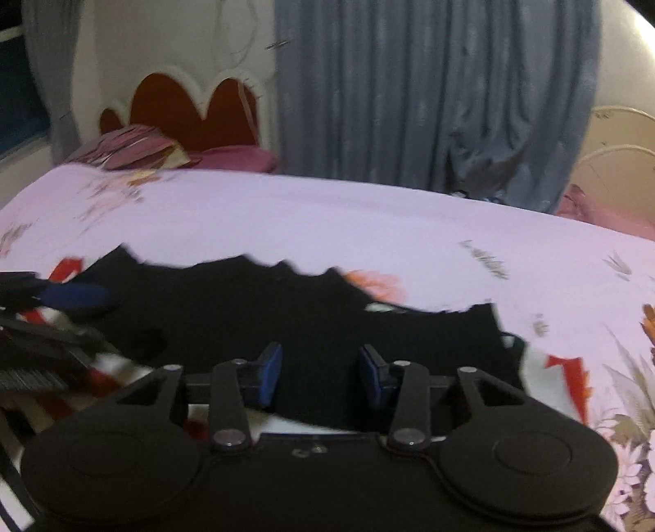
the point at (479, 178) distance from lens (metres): 1.130
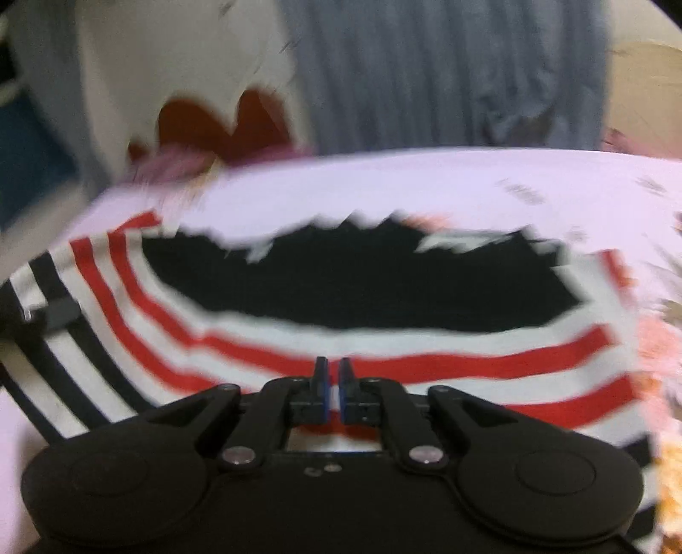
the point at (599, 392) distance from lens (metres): 0.119
